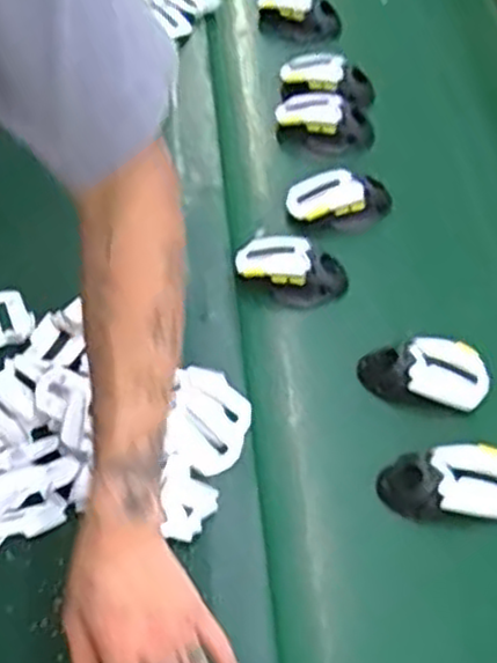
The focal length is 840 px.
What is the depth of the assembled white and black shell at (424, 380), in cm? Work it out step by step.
Endpoints: (357, 362), (492, 381)
Actual size ≈ 13.4 cm
Apparent size = √((492 − 357)² + (381 − 362)²) = 136 px
Depth = focal length × actual size / apparent size = 840 × 13.4 / 136 = 82.8 cm
